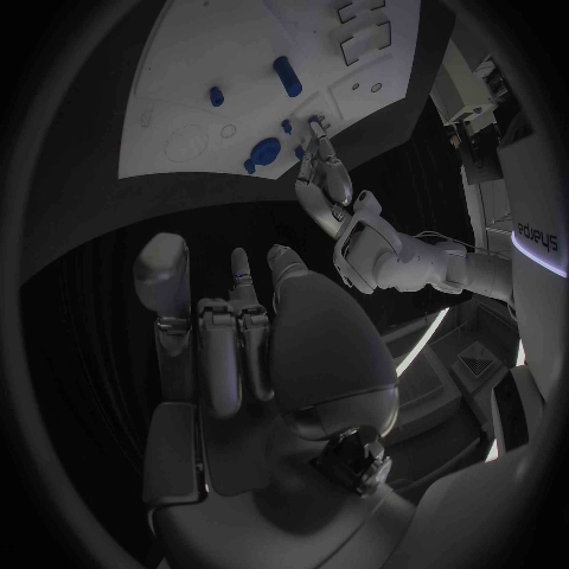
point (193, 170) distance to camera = 8.7 inches
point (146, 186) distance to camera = 7.3 inches
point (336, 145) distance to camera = 14.6 inches
